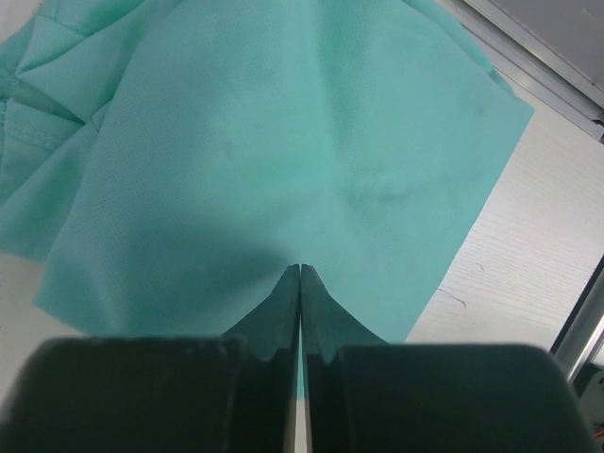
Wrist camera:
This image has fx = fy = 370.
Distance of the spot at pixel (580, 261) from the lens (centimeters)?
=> ~28 cm.
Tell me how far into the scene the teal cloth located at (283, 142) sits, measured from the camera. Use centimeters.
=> ~15 cm.
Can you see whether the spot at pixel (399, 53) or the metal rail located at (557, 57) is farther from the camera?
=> The metal rail located at (557, 57).
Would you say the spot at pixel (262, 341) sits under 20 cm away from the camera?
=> Yes.
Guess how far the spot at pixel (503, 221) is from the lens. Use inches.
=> ~10 in.
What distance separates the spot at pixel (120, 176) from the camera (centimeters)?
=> ~13 cm.
